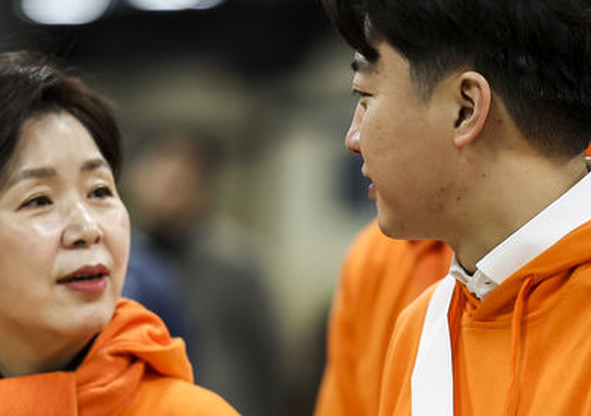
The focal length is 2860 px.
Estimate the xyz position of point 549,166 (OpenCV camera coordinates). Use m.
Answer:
(0.35, -0.06, 3.96)

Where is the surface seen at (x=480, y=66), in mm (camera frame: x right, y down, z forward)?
(253, -194, 3909)

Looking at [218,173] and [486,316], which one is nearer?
[486,316]

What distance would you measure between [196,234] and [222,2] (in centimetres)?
1376

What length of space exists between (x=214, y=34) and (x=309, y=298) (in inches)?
160

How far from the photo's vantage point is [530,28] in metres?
3.82

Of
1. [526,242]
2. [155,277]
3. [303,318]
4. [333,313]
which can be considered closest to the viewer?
[526,242]

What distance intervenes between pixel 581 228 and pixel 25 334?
123 cm

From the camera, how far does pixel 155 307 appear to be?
325 inches

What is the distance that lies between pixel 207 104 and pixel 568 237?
23.6 m

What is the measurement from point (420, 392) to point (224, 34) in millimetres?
22938

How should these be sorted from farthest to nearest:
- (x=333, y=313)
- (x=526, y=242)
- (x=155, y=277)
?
(x=155, y=277), (x=333, y=313), (x=526, y=242)

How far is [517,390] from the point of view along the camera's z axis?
12.6 feet

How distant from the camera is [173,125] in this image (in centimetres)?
2699

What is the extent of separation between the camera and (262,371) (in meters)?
13.1

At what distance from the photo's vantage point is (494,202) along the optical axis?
3.99 metres

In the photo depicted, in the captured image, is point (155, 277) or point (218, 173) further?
point (218, 173)

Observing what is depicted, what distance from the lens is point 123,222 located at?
15.3ft

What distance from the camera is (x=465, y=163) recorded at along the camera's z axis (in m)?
4.00

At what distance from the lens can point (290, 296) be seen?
24336mm

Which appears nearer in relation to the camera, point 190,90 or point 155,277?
point 155,277

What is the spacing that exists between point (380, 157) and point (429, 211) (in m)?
0.11

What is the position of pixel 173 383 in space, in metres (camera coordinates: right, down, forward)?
(-0.20, 0.28, 4.61)
